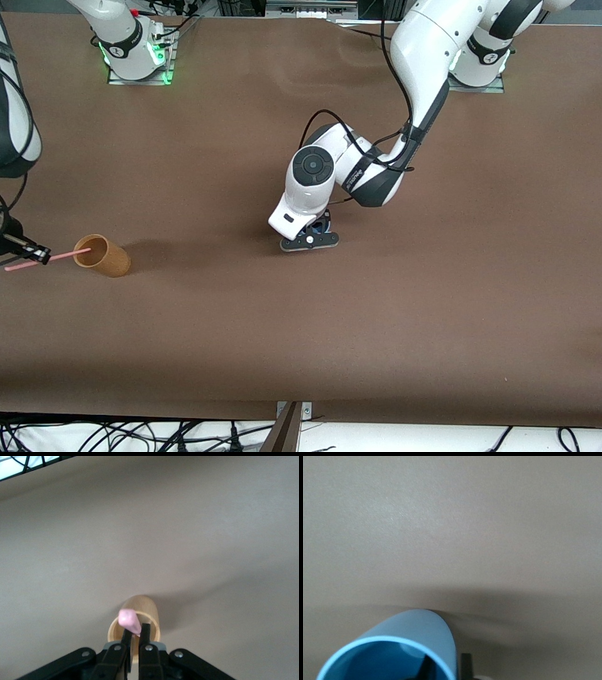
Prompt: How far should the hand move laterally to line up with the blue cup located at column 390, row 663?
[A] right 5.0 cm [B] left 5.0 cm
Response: B

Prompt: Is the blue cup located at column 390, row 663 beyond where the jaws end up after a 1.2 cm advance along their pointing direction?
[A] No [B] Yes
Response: B

